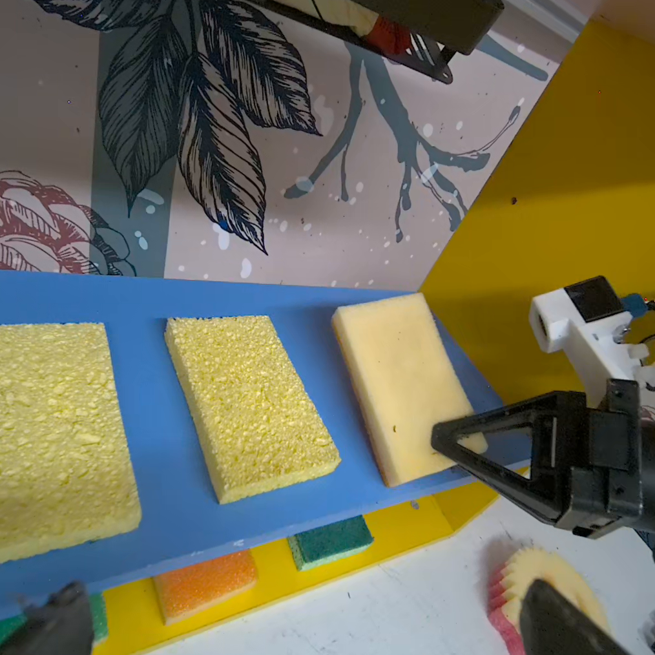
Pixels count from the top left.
Between the orange sponge located at (196,587) and the darker green sponge located at (334,541), the one farther from the gripper's fingertips is the darker green sponge.
toward the darker green sponge located at (334,541), the camera-relative depth direction for the pale sponge located at (32,479): farther
To line up with the gripper, the pale sponge located at (32,479) should be shifted sideways, as seen in the image, to the right.
